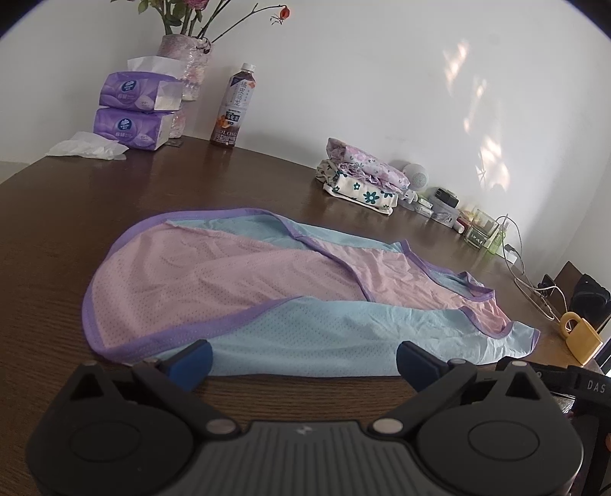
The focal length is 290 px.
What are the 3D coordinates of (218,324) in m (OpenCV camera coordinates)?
(-0.058, 0.032, 0.181)

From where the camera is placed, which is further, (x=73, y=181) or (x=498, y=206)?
(x=498, y=206)

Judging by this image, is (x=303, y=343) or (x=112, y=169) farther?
(x=112, y=169)

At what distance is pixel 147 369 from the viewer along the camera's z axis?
80mm

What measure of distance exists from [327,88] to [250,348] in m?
0.685

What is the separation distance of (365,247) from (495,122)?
0.810 m

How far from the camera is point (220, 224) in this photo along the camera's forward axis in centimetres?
28.7

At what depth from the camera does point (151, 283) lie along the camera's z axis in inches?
7.22

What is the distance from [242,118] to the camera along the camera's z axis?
580mm

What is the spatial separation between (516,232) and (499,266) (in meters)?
0.445

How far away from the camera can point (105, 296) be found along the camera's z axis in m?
0.153

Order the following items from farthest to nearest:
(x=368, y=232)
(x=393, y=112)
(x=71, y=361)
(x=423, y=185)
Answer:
(x=423, y=185) → (x=393, y=112) → (x=368, y=232) → (x=71, y=361)

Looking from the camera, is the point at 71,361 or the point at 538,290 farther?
the point at 538,290

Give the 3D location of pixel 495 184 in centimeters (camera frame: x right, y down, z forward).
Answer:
(70.9, -34.2, 84.5)

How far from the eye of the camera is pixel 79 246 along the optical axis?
18.4cm

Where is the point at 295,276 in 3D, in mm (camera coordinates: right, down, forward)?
(-9, 1, 263)

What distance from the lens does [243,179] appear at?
444 mm

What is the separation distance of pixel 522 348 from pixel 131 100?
73.0 cm

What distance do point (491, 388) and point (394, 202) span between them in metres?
0.568

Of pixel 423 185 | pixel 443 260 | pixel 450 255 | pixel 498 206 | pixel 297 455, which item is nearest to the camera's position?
pixel 297 455

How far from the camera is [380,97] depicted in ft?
2.091

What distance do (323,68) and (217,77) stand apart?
10.31 inches

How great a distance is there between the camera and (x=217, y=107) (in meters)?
0.581
